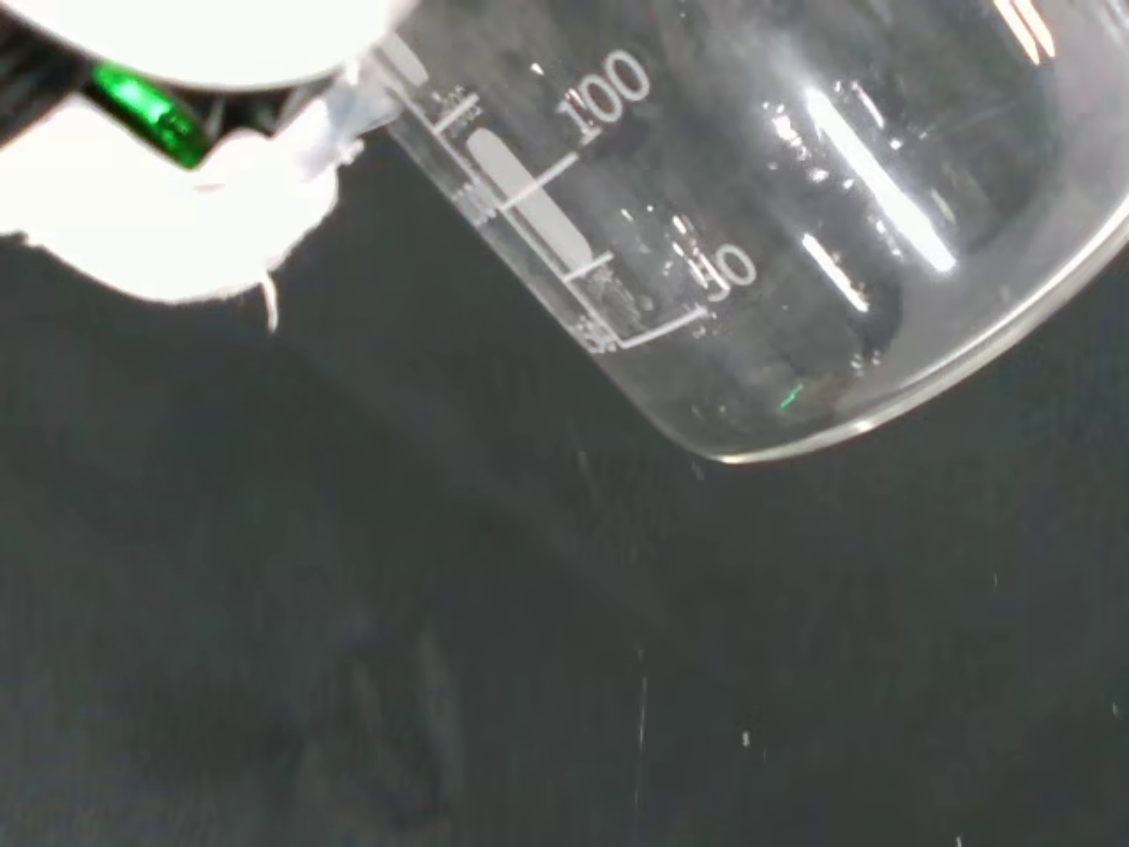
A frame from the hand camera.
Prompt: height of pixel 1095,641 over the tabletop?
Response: 0.0 centimeters

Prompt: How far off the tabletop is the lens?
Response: 27.8 centimeters

